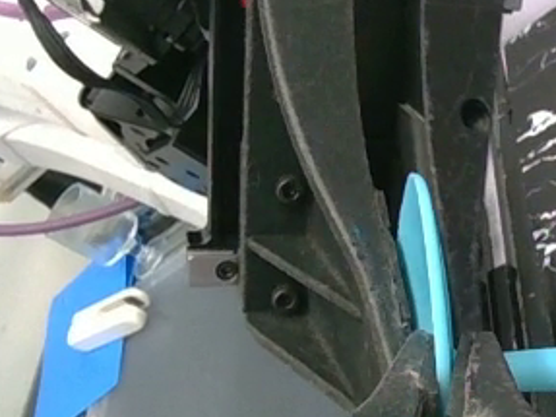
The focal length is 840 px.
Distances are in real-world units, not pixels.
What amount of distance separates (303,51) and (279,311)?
0.220 ft

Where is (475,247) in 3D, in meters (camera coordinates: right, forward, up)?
(0.043, 0.181, -0.008)

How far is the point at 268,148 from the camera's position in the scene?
0.692ft

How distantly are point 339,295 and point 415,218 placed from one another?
24mm

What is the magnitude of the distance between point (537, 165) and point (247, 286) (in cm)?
41.5

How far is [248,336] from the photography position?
2.538 ft

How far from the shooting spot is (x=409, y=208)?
18.9 cm

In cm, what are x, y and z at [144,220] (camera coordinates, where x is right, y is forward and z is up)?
(-14.9, 106.2, -1.5)

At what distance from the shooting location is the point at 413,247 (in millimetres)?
183

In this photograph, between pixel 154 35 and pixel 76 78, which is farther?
pixel 76 78

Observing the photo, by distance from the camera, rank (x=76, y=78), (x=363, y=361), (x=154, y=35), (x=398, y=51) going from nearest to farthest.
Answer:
(x=363, y=361) → (x=398, y=51) → (x=154, y=35) → (x=76, y=78)

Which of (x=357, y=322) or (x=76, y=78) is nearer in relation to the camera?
(x=357, y=322)

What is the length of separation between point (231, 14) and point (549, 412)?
341mm

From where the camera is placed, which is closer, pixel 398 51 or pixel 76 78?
pixel 398 51

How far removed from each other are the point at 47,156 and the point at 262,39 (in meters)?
0.36

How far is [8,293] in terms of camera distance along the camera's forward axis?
8.318 ft

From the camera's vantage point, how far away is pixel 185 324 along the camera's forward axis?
2.883 feet

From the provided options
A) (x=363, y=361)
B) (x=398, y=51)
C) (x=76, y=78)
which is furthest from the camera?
(x=76, y=78)

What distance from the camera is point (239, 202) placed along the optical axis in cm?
23.2

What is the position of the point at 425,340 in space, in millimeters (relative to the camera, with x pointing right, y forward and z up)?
(24, 134, -21)

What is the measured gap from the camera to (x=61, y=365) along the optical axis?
3.472 feet

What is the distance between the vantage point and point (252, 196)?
21.4 centimetres
